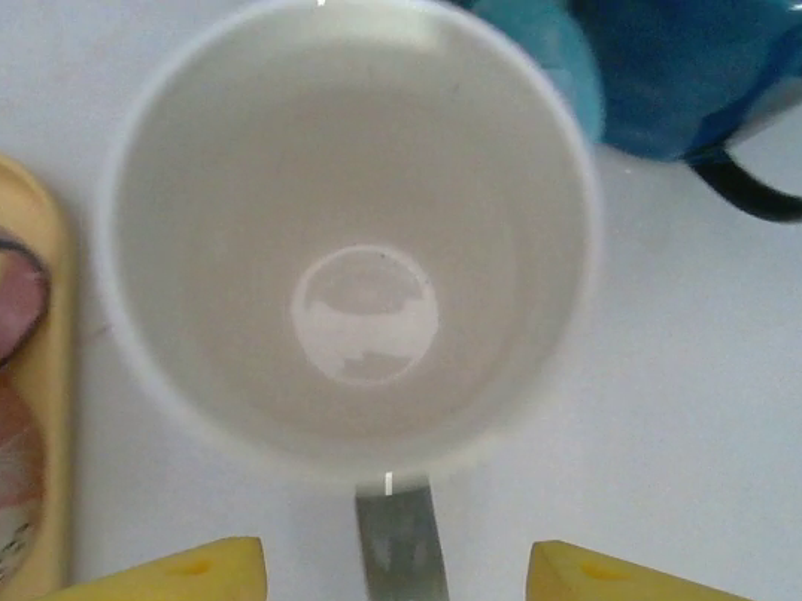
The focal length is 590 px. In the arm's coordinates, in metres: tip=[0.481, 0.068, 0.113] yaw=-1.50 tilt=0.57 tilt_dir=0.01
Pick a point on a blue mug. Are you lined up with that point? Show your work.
Blue mug: pixel (705, 75)
Going straight down, the gripper lands at: (383, 493)
Offset right in the picture ≈ 0.078 m
Offset up in the picture ≈ 0.110 m
Picture right, in the arm's axes = (cos(yaw), sin(yaw)) = (cos(-1.50), sin(-1.50)) = (0.071, -0.997)
Picture up, in the arm's axes = (-sin(yaw), cos(yaw)) = (0.997, 0.071)
Move = offset right × picture right + offset up × picture up = 0.078 × (0.071, -0.997) + 0.110 × (0.997, 0.071) = (0.115, -0.070) m
Target = tip + move = (0.481, 0.068) + (0.115, -0.070) = (0.596, -0.002) m
Length of the move = √(0.115² + (-0.070)²) = 0.135 m
Lined up (within 0.02 m)? 0.135 ≥ 0.02, so no
